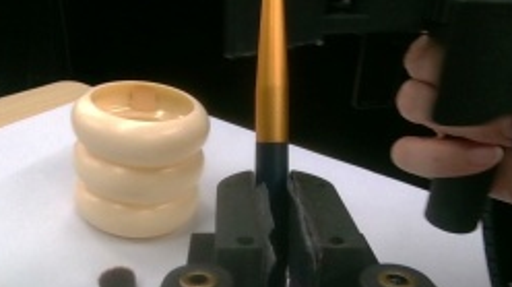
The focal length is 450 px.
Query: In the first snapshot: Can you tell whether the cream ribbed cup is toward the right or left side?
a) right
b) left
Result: b
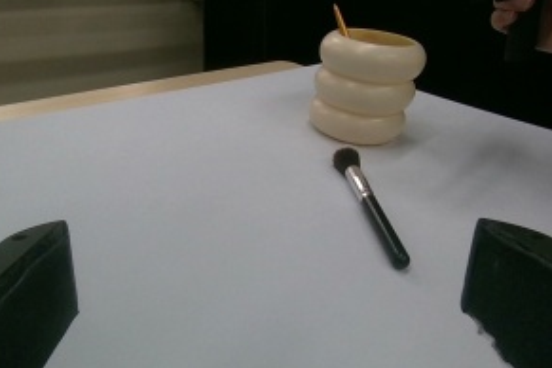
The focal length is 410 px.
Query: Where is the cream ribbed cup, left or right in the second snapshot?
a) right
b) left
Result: a
